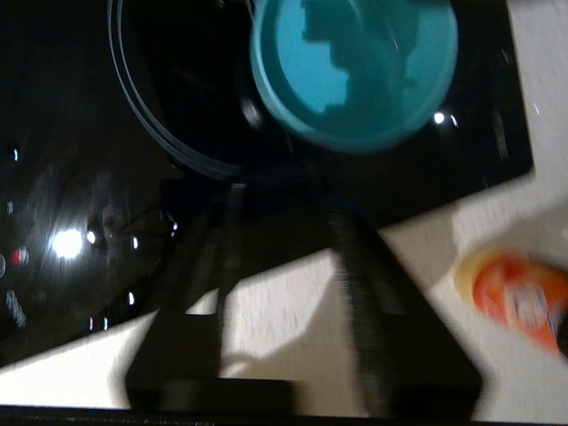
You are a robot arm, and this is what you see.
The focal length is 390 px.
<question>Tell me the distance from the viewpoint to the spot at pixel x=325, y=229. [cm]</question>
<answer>28.3 cm</answer>
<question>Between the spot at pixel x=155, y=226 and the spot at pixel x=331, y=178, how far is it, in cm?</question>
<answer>12.7 cm</answer>
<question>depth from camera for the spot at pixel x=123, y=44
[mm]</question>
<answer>231 mm</answer>
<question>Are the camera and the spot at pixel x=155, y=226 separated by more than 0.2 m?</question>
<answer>Yes</answer>
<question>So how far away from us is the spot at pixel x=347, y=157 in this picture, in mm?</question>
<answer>279 mm</answer>
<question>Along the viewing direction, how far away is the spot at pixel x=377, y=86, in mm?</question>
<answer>258 mm</answer>
